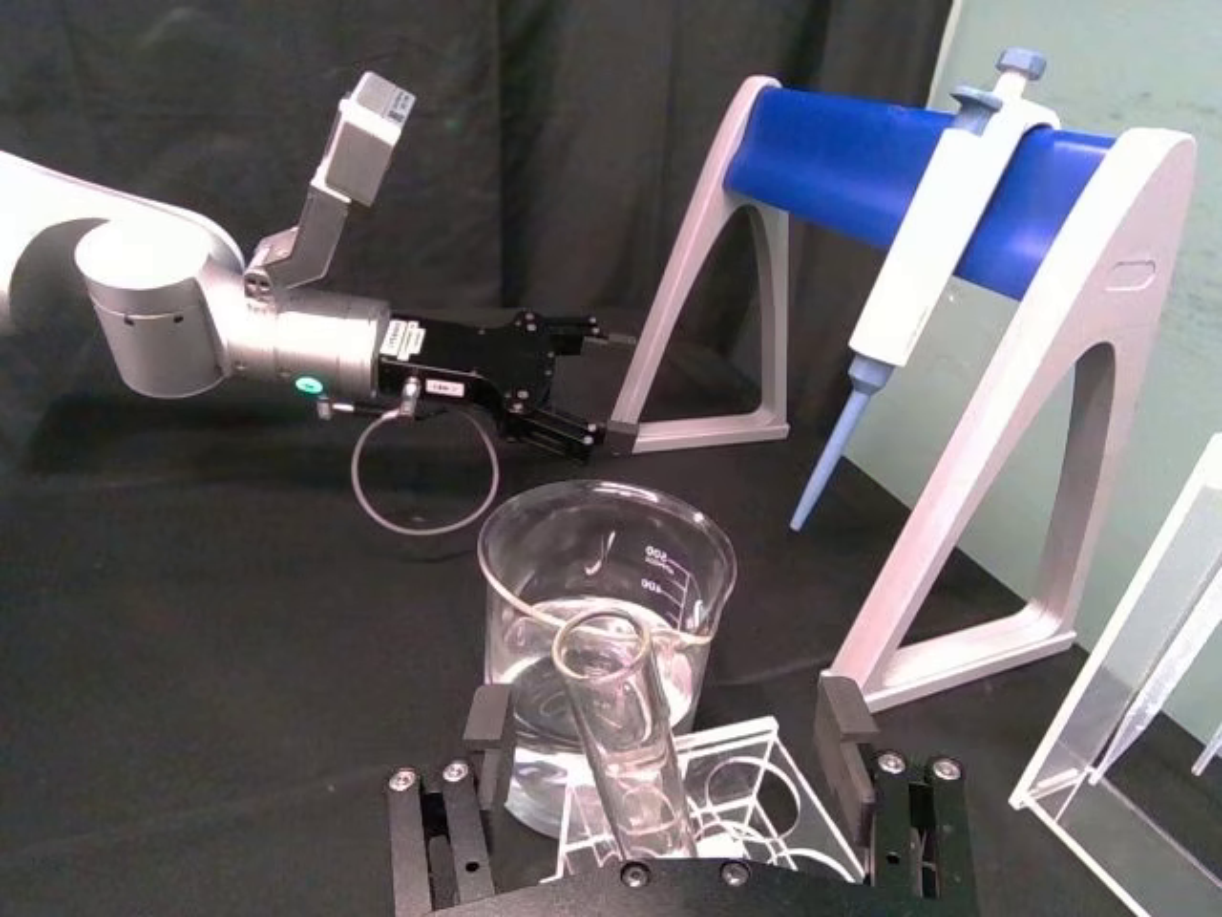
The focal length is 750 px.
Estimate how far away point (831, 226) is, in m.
0.422
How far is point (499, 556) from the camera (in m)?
0.287
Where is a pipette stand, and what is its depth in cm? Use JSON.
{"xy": [1083, 323], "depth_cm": 29.9}
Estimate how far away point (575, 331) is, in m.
0.472
